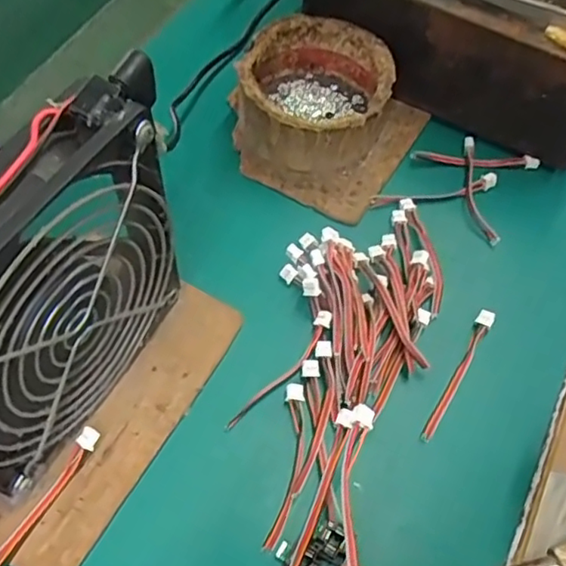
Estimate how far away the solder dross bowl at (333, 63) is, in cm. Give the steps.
Endpoints: (236, 70), (395, 70)
Real size ≈ 9.1 cm
Size in pixels = 395 - 236 = 159 px
Focal length ≈ 600 px
Distance from the camera = focal length · real size / size in pixels = 600 · 9.1 / 159 = 34.3 cm
